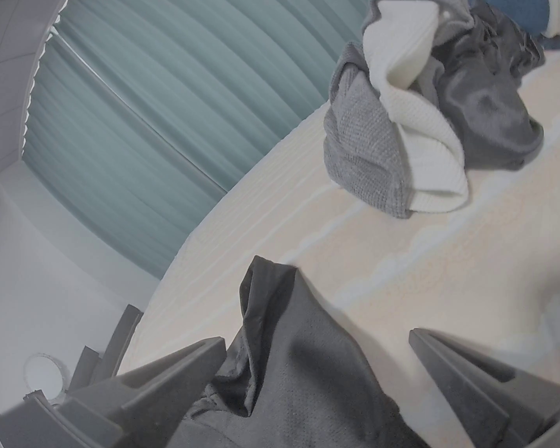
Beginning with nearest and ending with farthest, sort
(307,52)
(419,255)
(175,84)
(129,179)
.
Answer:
(419,255), (307,52), (175,84), (129,179)

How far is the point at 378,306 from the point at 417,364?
0.04m

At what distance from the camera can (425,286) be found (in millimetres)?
84

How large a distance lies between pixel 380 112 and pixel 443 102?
0.04 m

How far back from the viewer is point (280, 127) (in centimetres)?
133.2

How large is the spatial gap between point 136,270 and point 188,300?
2330 mm

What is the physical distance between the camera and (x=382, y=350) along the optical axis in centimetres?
8.0

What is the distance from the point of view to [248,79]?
1.17 m

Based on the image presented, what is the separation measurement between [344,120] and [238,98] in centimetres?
137.9

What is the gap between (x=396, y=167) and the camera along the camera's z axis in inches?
4.30

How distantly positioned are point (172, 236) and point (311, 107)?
5.753 feet

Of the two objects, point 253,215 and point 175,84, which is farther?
point 175,84

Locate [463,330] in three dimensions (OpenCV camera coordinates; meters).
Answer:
(0.076, 0.045, 0.057)

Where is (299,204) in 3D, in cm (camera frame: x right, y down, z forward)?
(2.6, -2.7, 27.1)

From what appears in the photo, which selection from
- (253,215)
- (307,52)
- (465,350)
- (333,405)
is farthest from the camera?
(307,52)

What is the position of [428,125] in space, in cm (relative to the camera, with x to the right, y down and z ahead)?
(8.6, -6.1, 9.6)

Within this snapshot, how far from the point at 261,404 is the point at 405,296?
110 mm

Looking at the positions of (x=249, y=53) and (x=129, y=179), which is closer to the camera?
(x=249, y=53)

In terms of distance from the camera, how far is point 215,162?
151.7 centimetres

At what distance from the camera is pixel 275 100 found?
1237 mm

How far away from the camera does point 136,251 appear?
7.185 ft

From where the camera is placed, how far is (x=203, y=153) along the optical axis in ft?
4.88

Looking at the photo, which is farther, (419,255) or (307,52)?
(307,52)
